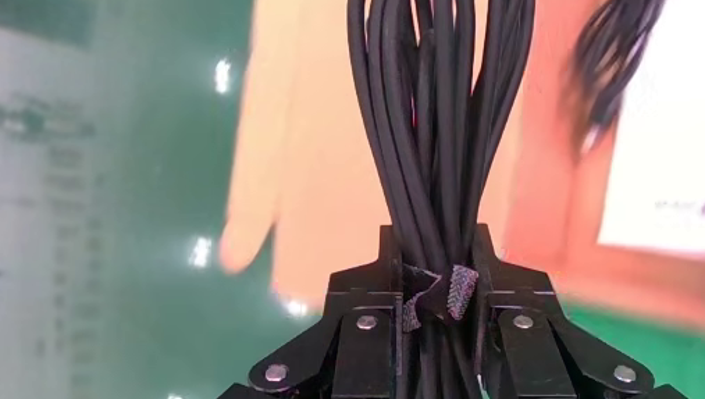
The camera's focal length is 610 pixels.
The surface at <652, 199> — depth?
(A) 13.3 cm
(B) 27.0 cm
(C) 18.9 cm
(D) 38.6 cm
B
Judge whether the surface at <328, 362> lies more than 15 cm away from the camera.
(A) No
(B) Yes
A
What distance separates the surface at <576, 202> from the camera?
(A) 30.3 cm
(B) 56.9 cm
(C) 106.9 cm
A
What distance is the surface at <568, 294> from the camera at?
(A) 29.6 cm
(B) 20.9 cm
A
What is the true 3D distance from the surface at <663, 214> to the surface at <568, 294>?
(A) 6.1 cm
(B) 12.0 cm
A
Find which of the surface at <324, 198> and the surface at <657, 167> lies farther from the camera.
(A) the surface at <324, 198>
(B) the surface at <657, 167>
A
The surface at <324, 198> to the surface at <652, 199>, how far?
(A) 18.9 cm
(B) 39.2 cm
A
Report the point-to-point distance between the surface at <657, 167> and the surface at <576, 202>.
(A) 4.5 cm
(B) 9.6 cm
A
